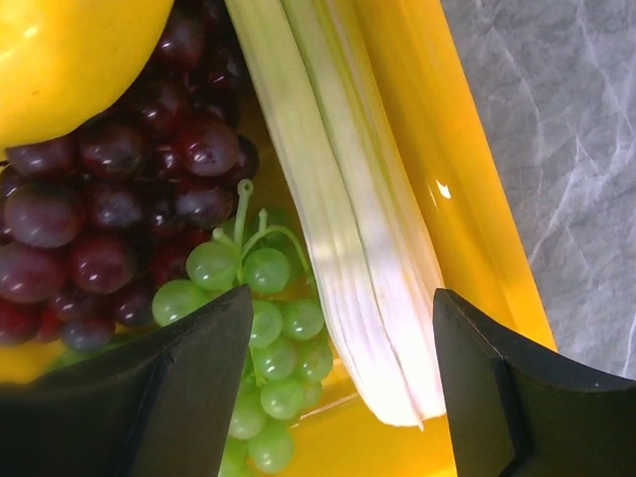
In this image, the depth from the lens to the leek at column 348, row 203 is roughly 16.7 cm.
